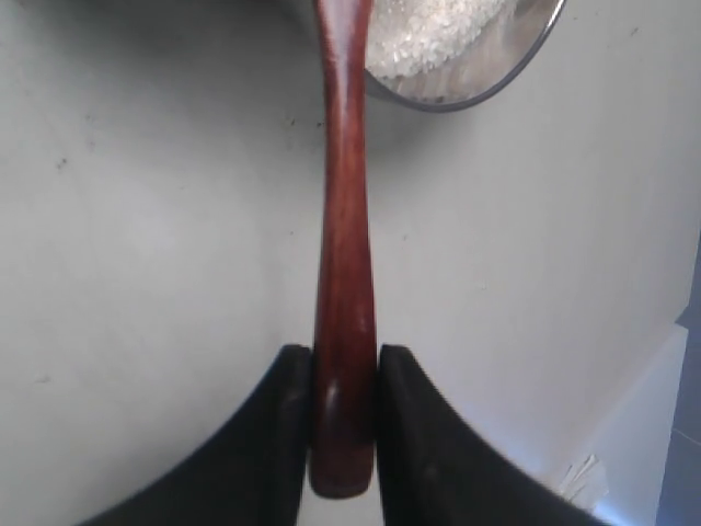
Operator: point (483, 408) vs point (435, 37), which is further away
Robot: point (483, 408)
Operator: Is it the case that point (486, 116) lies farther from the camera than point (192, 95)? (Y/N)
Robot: Y.
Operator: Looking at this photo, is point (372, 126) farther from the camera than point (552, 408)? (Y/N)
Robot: N.
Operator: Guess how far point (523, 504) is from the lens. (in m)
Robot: 0.064
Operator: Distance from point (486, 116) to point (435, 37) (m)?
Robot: 0.114
